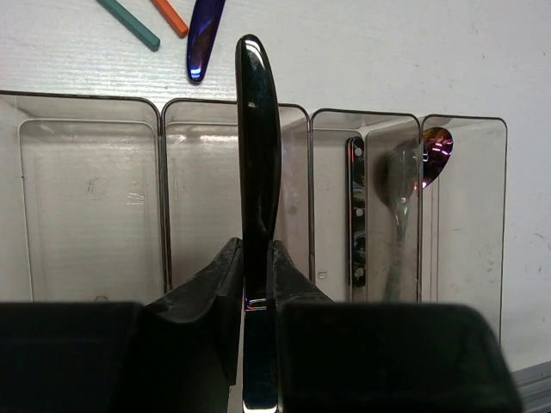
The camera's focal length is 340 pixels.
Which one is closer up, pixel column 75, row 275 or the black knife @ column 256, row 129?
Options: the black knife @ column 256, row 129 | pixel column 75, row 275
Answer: the black knife @ column 256, row 129
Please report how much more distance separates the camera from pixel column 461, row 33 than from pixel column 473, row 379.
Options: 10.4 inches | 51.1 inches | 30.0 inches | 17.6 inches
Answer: 10.4 inches
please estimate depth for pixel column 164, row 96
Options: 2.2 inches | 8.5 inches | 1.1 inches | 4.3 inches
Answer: 8.5 inches
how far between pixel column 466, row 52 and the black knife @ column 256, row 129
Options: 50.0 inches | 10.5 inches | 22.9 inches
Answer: 10.5 inches
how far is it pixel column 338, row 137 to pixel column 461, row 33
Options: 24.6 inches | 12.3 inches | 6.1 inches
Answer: 6.1 inches
